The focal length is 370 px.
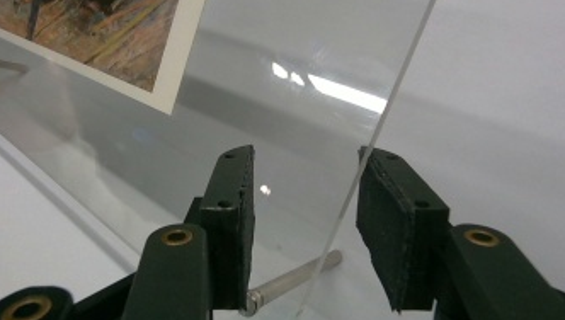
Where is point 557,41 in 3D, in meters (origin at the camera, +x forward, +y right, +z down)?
(0.227, 0.169, -0.073)

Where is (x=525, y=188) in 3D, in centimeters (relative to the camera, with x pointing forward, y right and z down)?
(17.2, 11.2, 1.3)

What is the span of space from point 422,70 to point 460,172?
0.257 ft

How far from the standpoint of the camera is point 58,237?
197 millimetres

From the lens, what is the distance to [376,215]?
87 mm

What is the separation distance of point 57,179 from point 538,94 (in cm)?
29.2

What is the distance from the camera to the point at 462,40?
0.242m

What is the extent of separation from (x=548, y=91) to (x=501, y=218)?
0.298 feet

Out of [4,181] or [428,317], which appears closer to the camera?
[428,317]

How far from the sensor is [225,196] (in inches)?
3.09

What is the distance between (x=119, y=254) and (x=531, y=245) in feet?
0.617

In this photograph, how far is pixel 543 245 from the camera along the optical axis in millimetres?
155

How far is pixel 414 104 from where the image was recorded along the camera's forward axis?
214mm

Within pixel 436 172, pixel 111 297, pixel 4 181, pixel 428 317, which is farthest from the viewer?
pixel 4 181

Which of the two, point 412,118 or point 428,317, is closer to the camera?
point 428,317

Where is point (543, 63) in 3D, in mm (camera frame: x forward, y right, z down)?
(218, 154, -57)

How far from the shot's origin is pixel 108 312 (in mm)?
61

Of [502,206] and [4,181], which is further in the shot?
[4,181]

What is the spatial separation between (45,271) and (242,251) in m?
0.161

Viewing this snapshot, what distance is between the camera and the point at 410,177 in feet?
0.275

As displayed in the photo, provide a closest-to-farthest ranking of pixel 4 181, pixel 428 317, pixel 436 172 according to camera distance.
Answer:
pixel 428 317, pixel 436 172, pixel 4 181

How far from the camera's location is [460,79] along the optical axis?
0.725 ft

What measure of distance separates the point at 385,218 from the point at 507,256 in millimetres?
25
